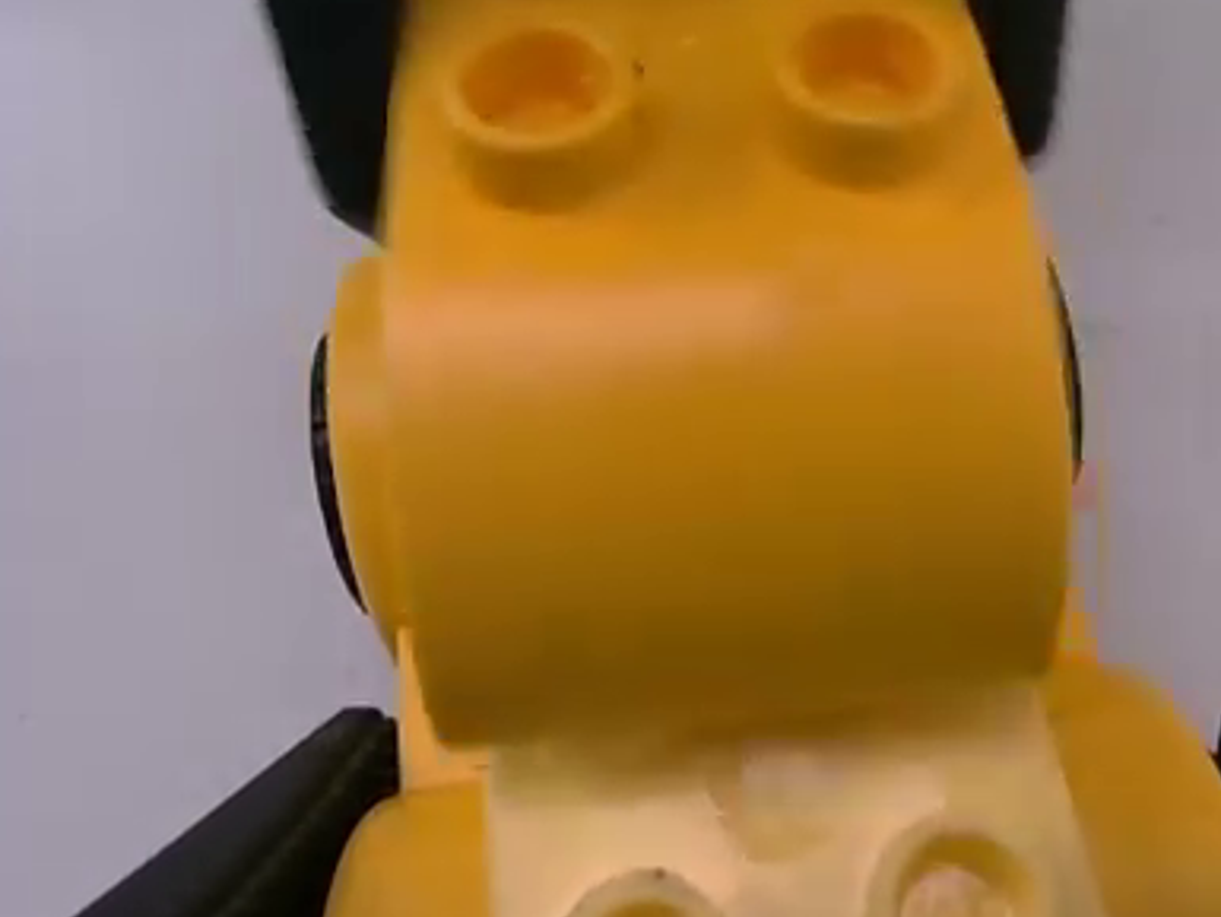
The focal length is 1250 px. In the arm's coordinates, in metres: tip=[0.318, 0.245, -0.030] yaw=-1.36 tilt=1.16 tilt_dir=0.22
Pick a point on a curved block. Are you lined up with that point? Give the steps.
Curved block: pixel (731, 464)
Going straight down, the gripper lands at: (805, 778)
Error right in the image ≈ -0.003 m
Error up in the image ≈ 0.000 m
Image right, in the arm's axes = (cos(yaw), sin(yaw)) = (cos(-1.36), sin(-1.36)) = (0.209, -0.978)
Image up, in the arm's axes = (-sin(yaw), cos(yaw)) = (0.978, 0.209)
Move = error right × image right + error up × image up = -0.003 × (0.209, -0.978) + 0.000 × (0.978, 0.209) = (-0.001, 0.003) m
Goal = tip + move = (0.318, 0.245) + (-0.001, 0.003) = (0.317, 0.248) m
Length of the move = √((-0.001)² + 0.003²) = 0.003 m
Lined up (within 0.02 m)? 0.003 < 0.02, so yes
